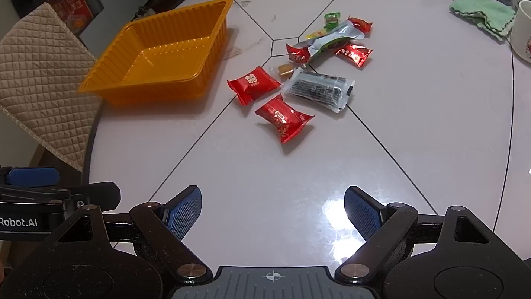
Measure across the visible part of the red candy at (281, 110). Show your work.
Physical size ≈ 5.3 cm
Endpoints: (271, 99), (300, 131)
Apparent size = √((300 − 271)² + (131 − 99)²) = 43 px
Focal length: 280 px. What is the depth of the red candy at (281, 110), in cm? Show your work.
Depth = focal length × physical size ÷ apparent size = 280 × 5.3 ÷ 43 = 34.5 cm
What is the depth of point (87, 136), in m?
0.918
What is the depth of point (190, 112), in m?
0.411
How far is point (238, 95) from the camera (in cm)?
37.3
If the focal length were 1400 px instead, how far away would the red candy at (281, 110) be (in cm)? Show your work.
Depth = focal length × physical size ÷ apparent size = 1400 × 5.3 ÷ 43 = 172.6 cm
